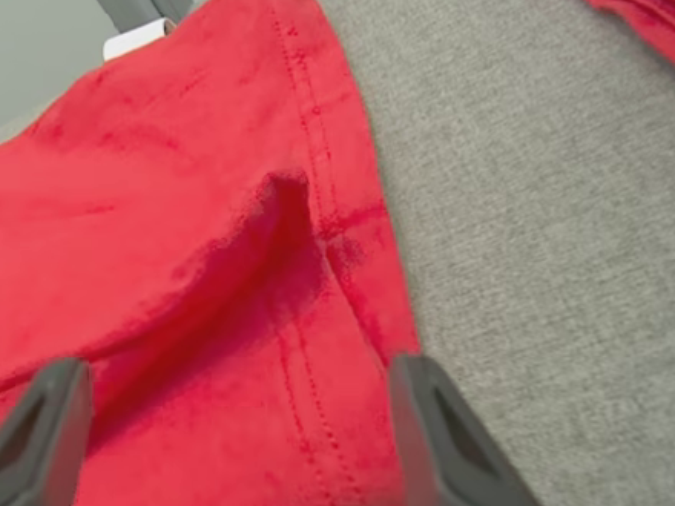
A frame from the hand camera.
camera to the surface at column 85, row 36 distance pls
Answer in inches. 24.9
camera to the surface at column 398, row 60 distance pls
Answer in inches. 9.0
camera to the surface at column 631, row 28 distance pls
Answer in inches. 7.8
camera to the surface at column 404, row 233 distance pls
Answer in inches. 7.0
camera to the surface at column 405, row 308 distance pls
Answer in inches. 6.3
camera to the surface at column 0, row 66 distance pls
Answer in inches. 24.8
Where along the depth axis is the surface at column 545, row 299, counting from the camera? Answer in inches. 6.0
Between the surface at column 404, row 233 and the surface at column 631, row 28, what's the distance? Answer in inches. 3.0
